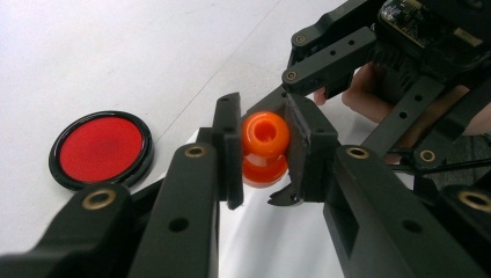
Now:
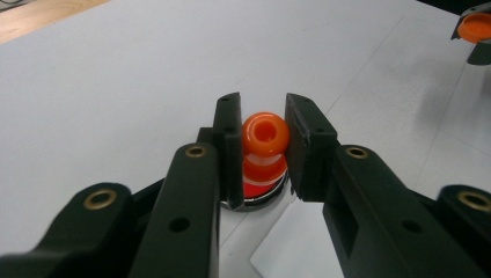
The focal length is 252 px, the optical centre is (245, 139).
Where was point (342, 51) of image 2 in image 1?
[224, 29]
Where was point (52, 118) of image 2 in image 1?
out of view
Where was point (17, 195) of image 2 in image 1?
out of view
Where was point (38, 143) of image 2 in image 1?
out of view
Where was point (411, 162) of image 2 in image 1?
hidden
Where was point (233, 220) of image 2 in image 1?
hidden
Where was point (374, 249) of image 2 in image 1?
on the gripper
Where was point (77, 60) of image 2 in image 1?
out of view
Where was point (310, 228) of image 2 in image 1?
hidden
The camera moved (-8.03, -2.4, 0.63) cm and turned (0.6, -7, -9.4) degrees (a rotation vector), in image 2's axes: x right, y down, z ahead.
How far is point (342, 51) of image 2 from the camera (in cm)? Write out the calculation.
Match in image 1: (224, 29)
Lens distortion: small
Without the rotation = (224, 29) rotated by (-0.6, 7, 9.4) degrees = (273, 33)
Shift in x = 273 - 342 = -69 px
Pixels from centre = 273 - 245 = 28 px
Depth = (focal length × move right - pixels from centre × move ahead) / shift = (252 × (-8.03) - 28 × 0.63) / (-69) = (-2023.56 - 17.64) / (-69) = -2041.2 / (-69) = 29.6 cm
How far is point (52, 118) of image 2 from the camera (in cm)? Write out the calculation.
Match in image 1: out of view, so can't triangulate
Estimated depth ≈ 20.6 cm
